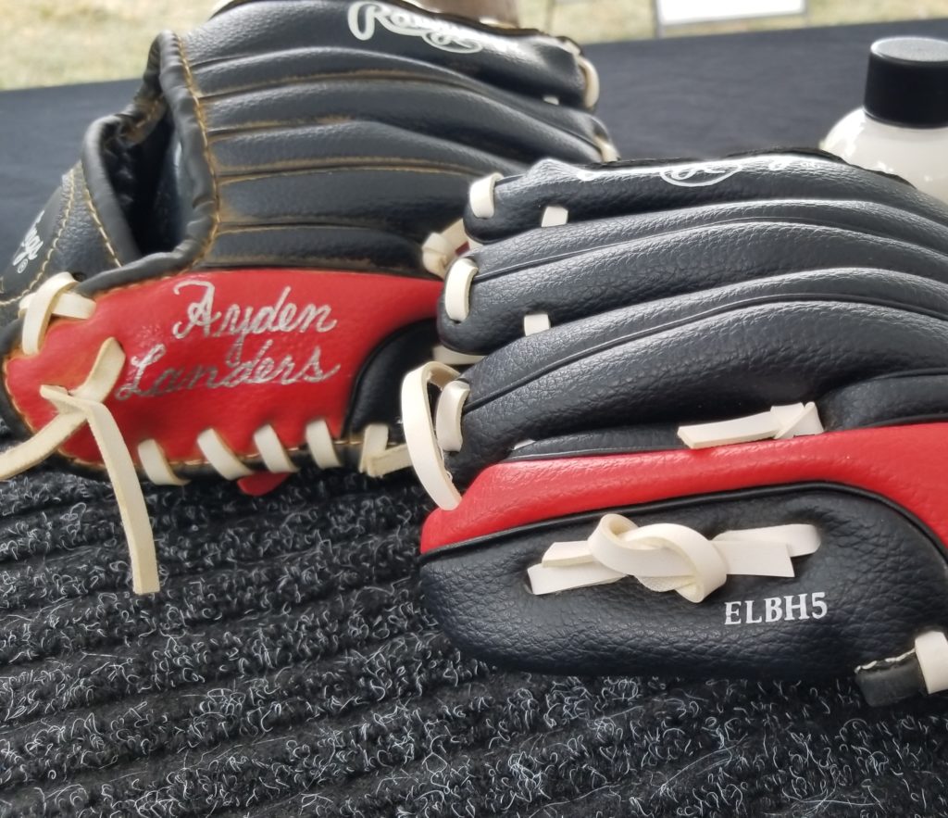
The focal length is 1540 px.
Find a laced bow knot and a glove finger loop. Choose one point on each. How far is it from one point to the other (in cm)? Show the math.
Laced bow knot: pixel (669, 557), depth: about 36.9 cm
Glove finger loop: pixel (427, 432), depth: about 40.7 cm
Gap in the image plane: about 6.6 cm
Depth gap = 40.7 - 36.9 = 3.8 cm
Straight-line distance = sqrt(gap in the image plane^2 + depth gap^2) = sqrt(6.6^2 + 3.8^2) = 7.6 cm
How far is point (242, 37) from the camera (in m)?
0.485
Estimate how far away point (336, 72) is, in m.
0.481
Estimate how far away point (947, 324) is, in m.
0.381
